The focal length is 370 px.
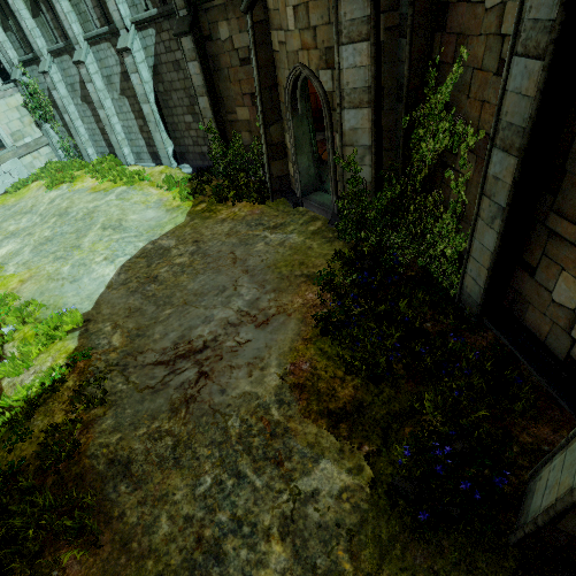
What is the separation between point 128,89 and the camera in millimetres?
17180

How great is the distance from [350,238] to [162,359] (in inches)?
226

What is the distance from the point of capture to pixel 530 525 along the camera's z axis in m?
4.03

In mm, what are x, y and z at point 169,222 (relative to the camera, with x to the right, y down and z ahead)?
(-4467, -2419, 13701)

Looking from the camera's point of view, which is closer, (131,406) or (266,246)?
(131,406)

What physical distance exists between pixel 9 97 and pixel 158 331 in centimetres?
2188

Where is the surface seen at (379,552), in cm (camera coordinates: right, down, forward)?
(119, 346, 467)

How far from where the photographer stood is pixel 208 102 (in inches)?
567

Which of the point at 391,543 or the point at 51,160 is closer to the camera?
the point at 391,543

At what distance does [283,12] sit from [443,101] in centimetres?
476

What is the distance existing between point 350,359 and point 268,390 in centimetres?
168

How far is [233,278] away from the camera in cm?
999

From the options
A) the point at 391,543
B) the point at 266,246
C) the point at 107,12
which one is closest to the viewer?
the point at 391,543

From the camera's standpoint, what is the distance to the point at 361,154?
29.3 ft

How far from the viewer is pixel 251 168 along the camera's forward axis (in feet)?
49.9

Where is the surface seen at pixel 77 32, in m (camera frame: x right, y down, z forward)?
(-9.43, -11.32, 16.60)

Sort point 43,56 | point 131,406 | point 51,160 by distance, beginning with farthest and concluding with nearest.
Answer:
point 51,160 → point 43,56 → point 131,406

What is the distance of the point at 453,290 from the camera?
7800 mm

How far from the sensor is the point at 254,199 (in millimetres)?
13371

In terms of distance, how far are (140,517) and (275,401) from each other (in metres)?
2.84

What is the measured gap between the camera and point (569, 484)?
3590 mm

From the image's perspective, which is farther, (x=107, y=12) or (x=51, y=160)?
(x=51, y=160)

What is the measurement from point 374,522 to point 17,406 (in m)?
7.41
